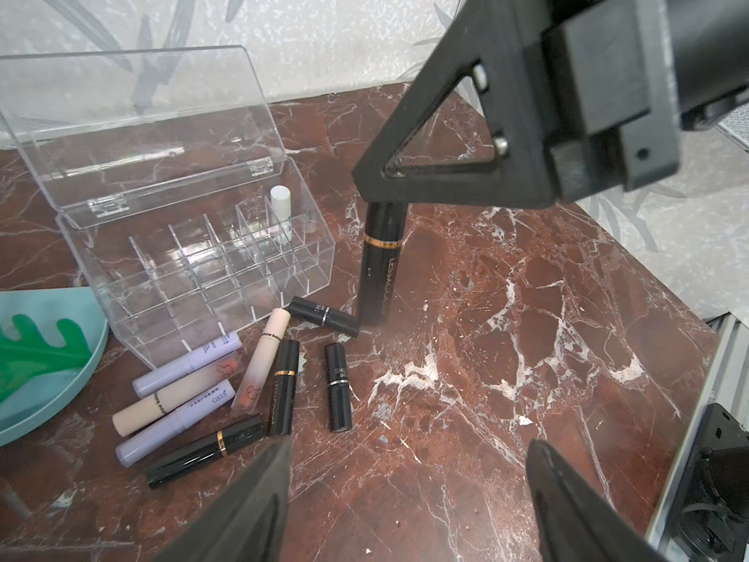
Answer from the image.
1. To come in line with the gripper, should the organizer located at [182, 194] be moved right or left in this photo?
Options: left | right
right
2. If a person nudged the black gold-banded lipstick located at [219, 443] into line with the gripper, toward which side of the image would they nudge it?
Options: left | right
right
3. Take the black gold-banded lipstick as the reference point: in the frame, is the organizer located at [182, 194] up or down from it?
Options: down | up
up
